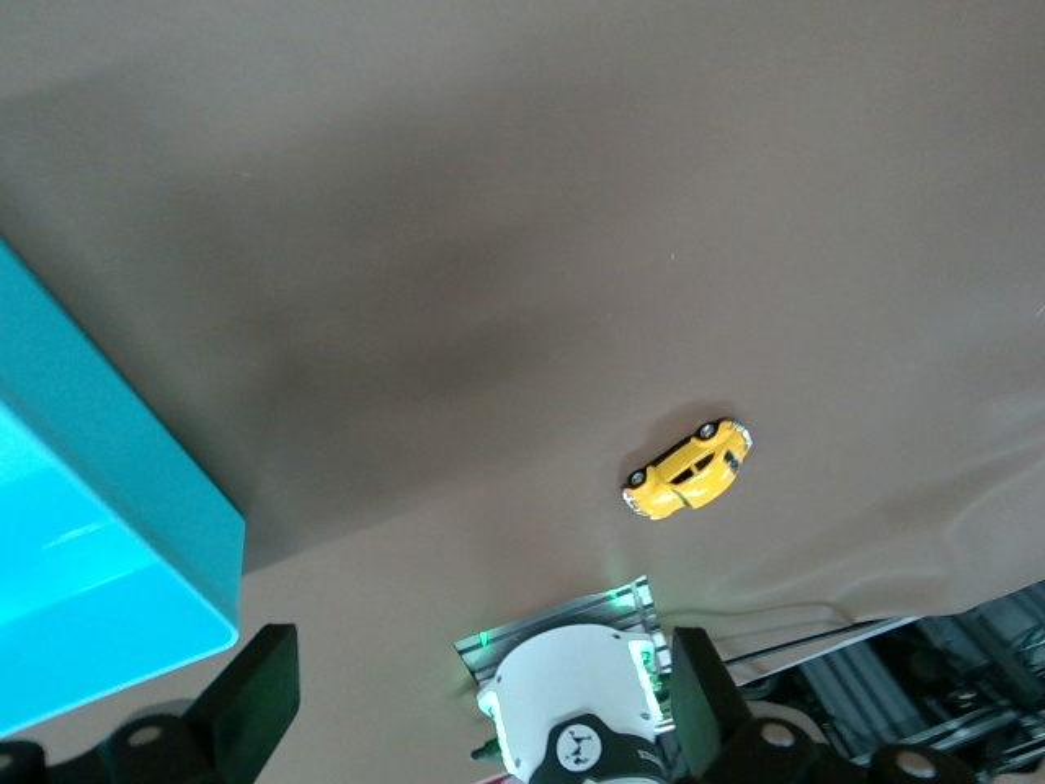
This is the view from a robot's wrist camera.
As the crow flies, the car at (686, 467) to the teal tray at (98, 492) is 39.1 cm.
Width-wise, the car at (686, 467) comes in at 5.3 cm.
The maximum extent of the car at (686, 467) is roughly 11.0 cm.
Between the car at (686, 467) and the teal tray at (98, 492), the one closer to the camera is the teal tray.
